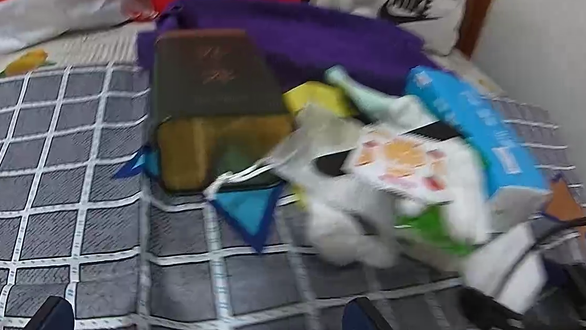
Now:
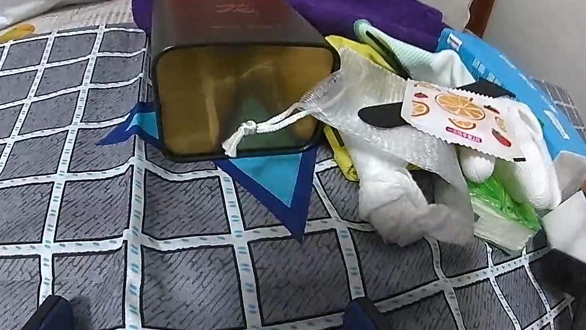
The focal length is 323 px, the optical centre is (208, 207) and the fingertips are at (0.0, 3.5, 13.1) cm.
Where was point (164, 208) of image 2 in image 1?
[162, 233]
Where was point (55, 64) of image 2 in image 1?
[70, 101]
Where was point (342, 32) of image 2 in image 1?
[318, 76]
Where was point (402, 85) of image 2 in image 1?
[357, 133]
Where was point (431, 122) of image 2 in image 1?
[370, 171]
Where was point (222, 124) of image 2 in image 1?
[208, 164]
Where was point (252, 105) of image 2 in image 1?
[232, 152]
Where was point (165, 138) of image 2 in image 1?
[164, 177]
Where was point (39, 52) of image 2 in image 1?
[56, 87]
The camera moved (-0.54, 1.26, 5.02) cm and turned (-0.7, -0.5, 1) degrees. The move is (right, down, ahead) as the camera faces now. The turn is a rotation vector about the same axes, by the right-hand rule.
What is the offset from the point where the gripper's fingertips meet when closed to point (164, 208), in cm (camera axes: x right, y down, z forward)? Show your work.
Same point in image 1: (162, 233)
Lens distortion: small
With the camera's turn undone = (162, 233) rotated by (0.7, 0.5, -1) degrees = (165, 230)
Parallax in y = 230 - 208 = 22 px
Pixels from centre = 230 - 207 = 23 px
Depth = (focal length * move down - pixels from centre * move ahead) / parallax = (323 * 1.26 - 23 * 5.02) / 22 = (406.98 - 115.46) / 22 = 291.52 / 22 = 13.3 cm
Right of the camera = (x - centre x) * depth / focal length = (164 - 208) * 13.3 / 323 = -1.8 cm
Down from the camera = (y - centre y) * depth / focal length = (208 - 207) * 13.3 / 323 = 0.0 cm
From the fingertips = (right, down, depth) - fingertips = (-1.8, 0.0, 13.3) - (0.0, 3.5, 13.1) = (-1.8, -3.5, 0.2) cm
Between the fingers? no
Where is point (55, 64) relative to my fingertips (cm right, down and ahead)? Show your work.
Same point in image 1: (70, 101)
Lens distortion: too large to triangulate
Estimated depth: about 21.0 cm
Right of the camera: about -11.8 cm
Down from the camera: about -10.9 cm
From the fingertips = (right, down, depth) - fingertips = (-11.8, -10.9, 21.0) - (0.0, 3.5, 13.1) = (-11.8, -14.4, 7.9) cm
Between the fingers? no
